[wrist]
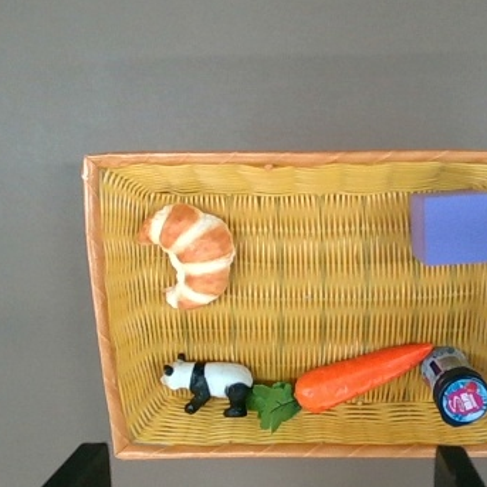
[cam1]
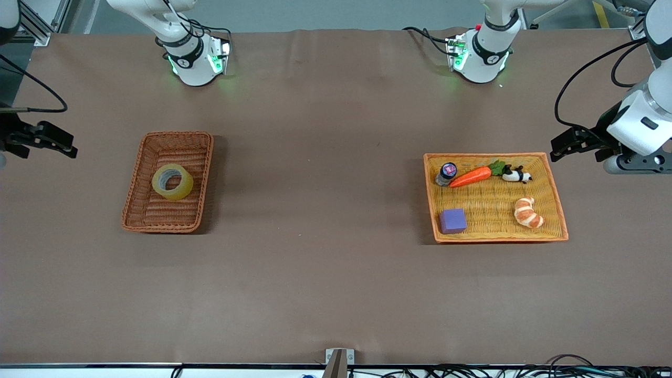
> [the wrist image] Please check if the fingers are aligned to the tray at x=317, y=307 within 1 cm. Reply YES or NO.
NO
